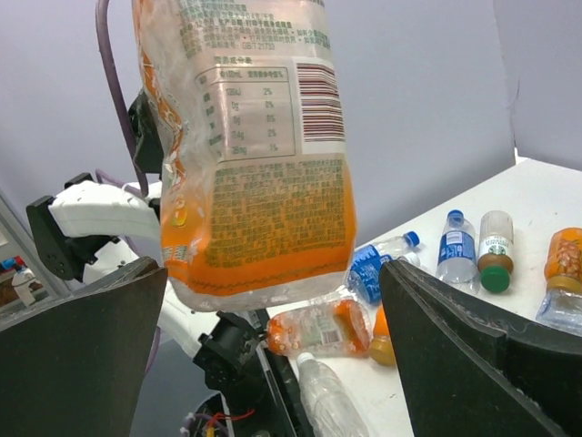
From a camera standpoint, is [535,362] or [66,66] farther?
[66,66]

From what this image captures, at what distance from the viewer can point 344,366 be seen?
608 mm

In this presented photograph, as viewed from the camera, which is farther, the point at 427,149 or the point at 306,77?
the point at 427,149

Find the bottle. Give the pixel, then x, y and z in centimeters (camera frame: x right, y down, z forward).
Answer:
[250, 154], at (-1.2, -2.0, 12.1)

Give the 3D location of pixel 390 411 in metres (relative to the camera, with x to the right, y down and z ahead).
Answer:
(0.129, 0.251, 0.515)

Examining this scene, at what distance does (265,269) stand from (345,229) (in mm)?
31

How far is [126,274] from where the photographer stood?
11.9 centimetres

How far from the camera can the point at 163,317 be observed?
533 mm

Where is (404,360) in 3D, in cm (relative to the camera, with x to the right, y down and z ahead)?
(3.5, 4.5, 12.4)

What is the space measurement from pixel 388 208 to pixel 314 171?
82.1 centimetres

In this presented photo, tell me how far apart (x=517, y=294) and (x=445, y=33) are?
545mm

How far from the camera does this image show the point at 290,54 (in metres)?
0.13

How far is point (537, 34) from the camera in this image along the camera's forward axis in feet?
2.56

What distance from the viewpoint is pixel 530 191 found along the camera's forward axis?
821 mm

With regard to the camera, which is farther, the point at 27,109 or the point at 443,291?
the point at 27,109

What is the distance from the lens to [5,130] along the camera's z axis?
2.027ft

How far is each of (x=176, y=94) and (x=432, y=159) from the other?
2.818 feet

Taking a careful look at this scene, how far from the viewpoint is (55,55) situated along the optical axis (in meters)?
0.60
